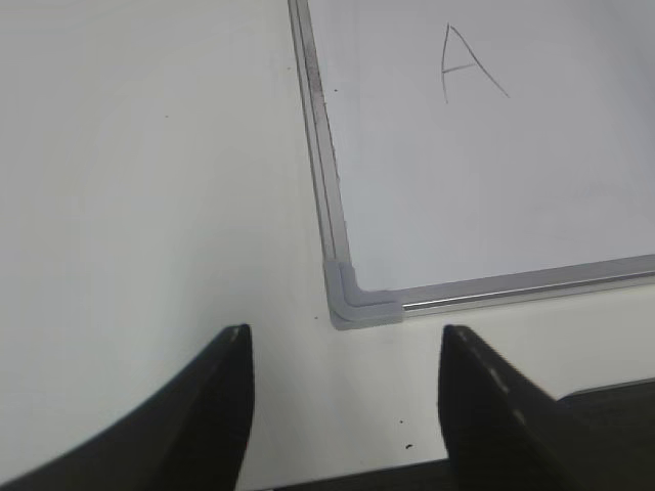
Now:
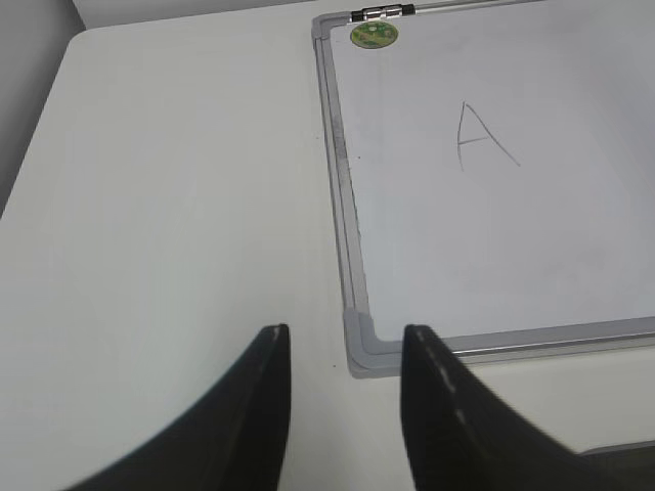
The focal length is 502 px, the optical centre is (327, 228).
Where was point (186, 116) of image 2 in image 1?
[141, 45]
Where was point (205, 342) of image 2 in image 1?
[179, 299]
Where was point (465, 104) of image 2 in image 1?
[449, 27]
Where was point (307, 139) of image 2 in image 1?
[277, 70]
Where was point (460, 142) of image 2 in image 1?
[444, 70]
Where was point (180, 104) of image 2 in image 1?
[133, 32]
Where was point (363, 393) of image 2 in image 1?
[347, 345]
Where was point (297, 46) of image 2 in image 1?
out of view
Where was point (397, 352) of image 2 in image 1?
[382, 303]
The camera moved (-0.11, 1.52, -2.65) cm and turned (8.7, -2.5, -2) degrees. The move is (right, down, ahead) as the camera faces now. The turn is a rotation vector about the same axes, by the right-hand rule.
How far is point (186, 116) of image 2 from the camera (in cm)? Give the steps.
In image 1: (141, 45)
Lens distortion: small
Without the rotation = (141, 45) rotated by (-8.7, 2.5, 2) degrees = (178, 124)
Parallax in x = 178 − 186 = -8 px, too small to triangulate
Depth ≈ 54.1 cm
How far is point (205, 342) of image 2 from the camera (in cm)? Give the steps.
In image 1: (179, 299)
Lens distortion: small
Without the rotation = (179, 299) rotated by (-8.7, 2.5, 2) degrees = (194, 373)
Parallax in y = 373 − 342 = 31 px
Pixels from centre = 373 − 228 = 145 px
Depth = (focal length × move down − pixels from centre × move ahead) ÷ parallax = (502 × 1.52 − 145 × (-2.65)) ÷ 31 = (763.04 − (-384.25)) ÷ 31 = 1147.29 ÷ 31 = 37.0 cm
